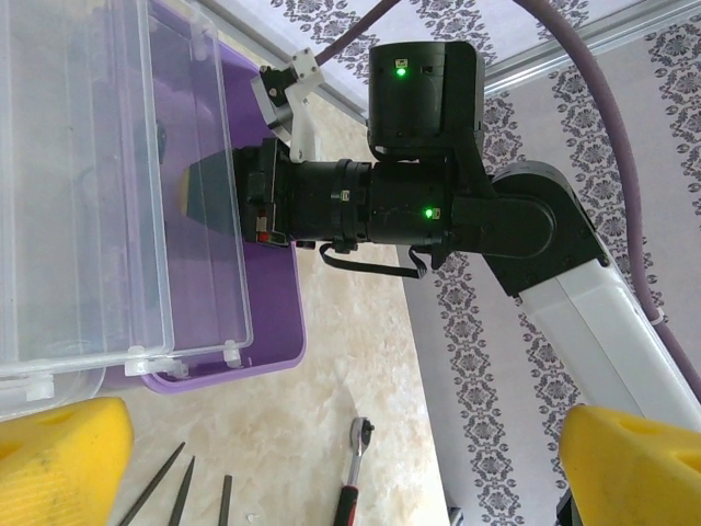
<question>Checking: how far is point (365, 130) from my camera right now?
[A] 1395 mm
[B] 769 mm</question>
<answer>B</answer>
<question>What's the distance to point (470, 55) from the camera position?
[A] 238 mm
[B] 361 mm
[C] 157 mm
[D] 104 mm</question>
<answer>A</answer>
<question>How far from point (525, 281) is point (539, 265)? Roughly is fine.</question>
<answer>12 mm.</answer>
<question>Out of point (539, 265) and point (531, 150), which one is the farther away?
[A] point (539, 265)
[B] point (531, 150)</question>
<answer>B</answer>
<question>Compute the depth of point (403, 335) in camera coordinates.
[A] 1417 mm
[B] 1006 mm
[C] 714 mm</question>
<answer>C</answer>
